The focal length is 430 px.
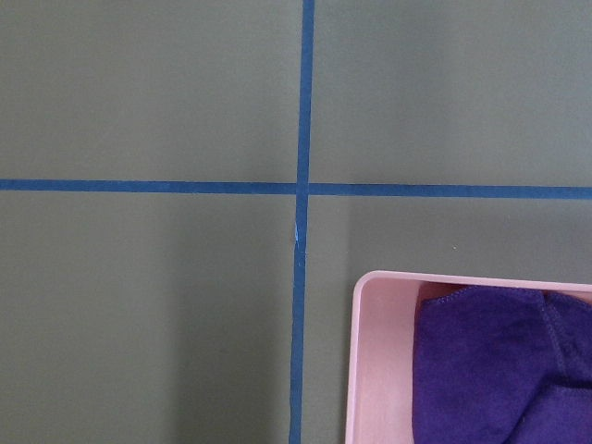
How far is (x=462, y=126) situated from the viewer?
357mm

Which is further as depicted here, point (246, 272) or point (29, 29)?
point (29, 29)

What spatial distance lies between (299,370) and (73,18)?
373mm

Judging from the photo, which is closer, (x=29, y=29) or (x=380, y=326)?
(x=380, y=326)

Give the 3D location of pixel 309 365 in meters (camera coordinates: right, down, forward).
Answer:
(0.010, 0.122, 0.359)

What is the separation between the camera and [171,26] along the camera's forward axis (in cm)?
38.1

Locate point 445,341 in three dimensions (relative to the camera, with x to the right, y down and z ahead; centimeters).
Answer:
(11.6, 9.5, 33.5)

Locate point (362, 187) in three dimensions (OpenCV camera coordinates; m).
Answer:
(0.055, -0.028, 0.362)

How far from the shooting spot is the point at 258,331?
0.363m

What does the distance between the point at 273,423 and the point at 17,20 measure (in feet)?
1.409

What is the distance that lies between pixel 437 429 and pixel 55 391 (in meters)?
0.324

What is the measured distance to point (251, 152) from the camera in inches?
14.58

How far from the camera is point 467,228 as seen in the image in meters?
0.354

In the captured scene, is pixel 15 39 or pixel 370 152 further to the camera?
pixel 15 39

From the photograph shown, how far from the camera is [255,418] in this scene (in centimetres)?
36.0

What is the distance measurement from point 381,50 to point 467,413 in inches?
11.93

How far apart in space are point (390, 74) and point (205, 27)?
6.60 inches

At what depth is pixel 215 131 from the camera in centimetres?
37.4

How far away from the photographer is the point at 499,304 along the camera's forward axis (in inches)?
13.12

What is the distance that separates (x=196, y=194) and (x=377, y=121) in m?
0.168

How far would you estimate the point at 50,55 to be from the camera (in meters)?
0.389
